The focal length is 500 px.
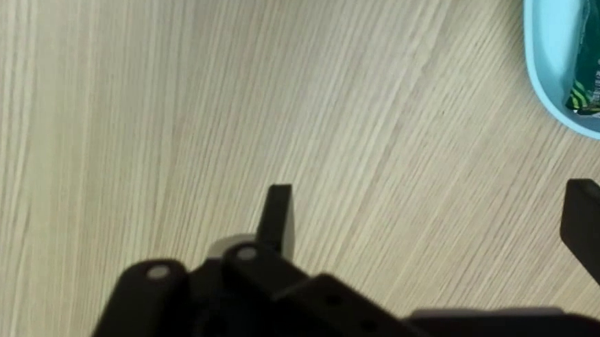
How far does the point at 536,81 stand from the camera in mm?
254

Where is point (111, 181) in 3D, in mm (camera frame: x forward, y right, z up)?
(354, -129, -8)

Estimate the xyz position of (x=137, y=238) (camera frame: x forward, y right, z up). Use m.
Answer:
(0.377, -0.118, -0.050)

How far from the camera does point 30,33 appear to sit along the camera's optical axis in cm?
30.7

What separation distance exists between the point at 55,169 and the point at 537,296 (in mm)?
354

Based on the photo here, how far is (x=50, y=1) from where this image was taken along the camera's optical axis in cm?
29.5

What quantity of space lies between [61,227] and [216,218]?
11.7 centimetres

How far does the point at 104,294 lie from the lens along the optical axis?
411mm

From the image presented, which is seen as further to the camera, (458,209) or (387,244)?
(387,244)

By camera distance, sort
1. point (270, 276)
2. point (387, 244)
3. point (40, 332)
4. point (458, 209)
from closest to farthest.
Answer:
point (270, 276) < point (458, 209) < point (387, 244) < point (40, 332)

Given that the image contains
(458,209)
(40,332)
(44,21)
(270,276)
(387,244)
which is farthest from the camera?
(40,332)

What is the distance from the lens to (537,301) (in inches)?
14.36

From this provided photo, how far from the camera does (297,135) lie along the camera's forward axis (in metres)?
0.32

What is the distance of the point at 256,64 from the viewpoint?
0.30m

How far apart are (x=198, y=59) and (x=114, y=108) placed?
0.219 feet

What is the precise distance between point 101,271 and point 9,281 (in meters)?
0.08

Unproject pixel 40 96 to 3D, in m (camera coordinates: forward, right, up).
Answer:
(0.328, -0.164, 0.046)

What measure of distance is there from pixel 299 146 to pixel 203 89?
0.07 meters

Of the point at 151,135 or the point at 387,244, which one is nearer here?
the point at 151,135

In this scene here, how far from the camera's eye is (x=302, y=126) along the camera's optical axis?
0.32 m

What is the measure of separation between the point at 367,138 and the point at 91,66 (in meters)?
0.18

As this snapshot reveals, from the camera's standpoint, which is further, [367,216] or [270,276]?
[367,216]

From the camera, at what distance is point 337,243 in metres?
0.36
